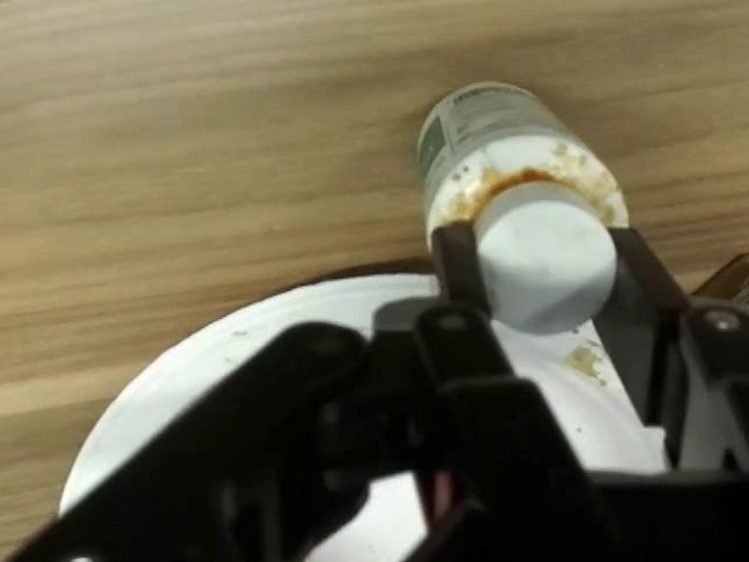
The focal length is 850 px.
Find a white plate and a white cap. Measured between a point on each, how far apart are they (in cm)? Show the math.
White plate: at (563, 361), depth ≈ 25.0 cm
White cap: at (548, 257), depth ≈ 15.6 cm
Offset across the image ≈ 4.6 cm
Depth offset = 25.0 − 15.6 = 9.4 cm
Distance = √(offset across the image² + depth offset²) = √(4.6² + 9.4²) = 10.5 cm
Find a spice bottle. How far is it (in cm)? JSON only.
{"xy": [517, 182], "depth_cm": 17.2}
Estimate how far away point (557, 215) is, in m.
0.15
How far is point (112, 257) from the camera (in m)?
0.26
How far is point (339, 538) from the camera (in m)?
0.29
